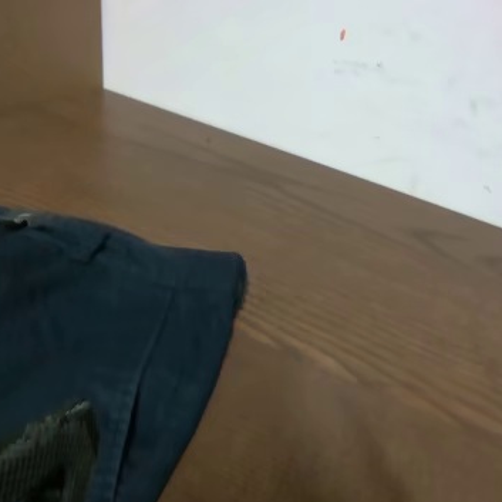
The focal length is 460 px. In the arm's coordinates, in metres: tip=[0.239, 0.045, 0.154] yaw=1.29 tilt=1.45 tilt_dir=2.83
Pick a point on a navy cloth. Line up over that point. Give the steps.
Navy cloth: pixel (31, 314)
Where the gripper would land: below the image
Error right in the image ≈ -0.149 m
Error up in the image ≈ 0.163 m
Image right, in the arm's axes = (cos(yaw), sin(yaw)) = (cos(1.29), sin(1.29)) = (0.277, 0.961)
Image up, in the arm's axes = (-sin(yaw), cos(yaw)) = (-0.961, 0.277)
Move = error right * image right + error up * image up = -0.149 * (0.277, 0.961) + 0.163 * (-0.961, 0.277) = (-0.198, -0.098) m
New position = tip + move = (0.239, 0.045) + (-0.198, -0.098) = (0.041, -0.053) m
Length of the move = sqrt((-0.198)^2 + (-0.098)^2) = 0.221 m
Already lined up (within 0.02 m)? 0.221 >= 0.02, so no
